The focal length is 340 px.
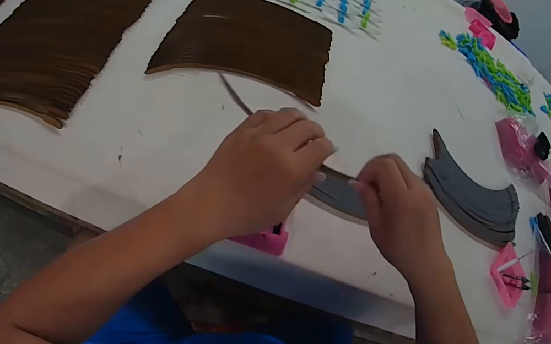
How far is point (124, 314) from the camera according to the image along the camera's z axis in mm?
495

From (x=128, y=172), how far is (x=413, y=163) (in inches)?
19.23

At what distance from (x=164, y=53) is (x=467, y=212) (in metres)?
0.608

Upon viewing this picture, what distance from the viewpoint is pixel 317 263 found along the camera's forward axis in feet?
1.509

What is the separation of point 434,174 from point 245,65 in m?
0.388

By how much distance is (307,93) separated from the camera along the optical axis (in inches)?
22.57

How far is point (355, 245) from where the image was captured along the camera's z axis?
483 mm

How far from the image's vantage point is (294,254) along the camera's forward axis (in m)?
0.456

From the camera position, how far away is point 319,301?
476 mm

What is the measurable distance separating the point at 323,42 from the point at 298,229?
39.6cm

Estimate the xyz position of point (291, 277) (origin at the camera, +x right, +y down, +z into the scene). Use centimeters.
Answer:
(2.6, 14.5, 45.7)

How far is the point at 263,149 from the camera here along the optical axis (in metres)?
0.293

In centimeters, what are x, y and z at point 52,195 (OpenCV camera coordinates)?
(-32.8, 3.1, 42.1)

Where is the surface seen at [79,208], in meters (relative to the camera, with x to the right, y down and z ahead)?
(-0.283, 0.052, 0.429)

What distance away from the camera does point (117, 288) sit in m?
0.263

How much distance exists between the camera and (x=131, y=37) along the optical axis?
0.536m
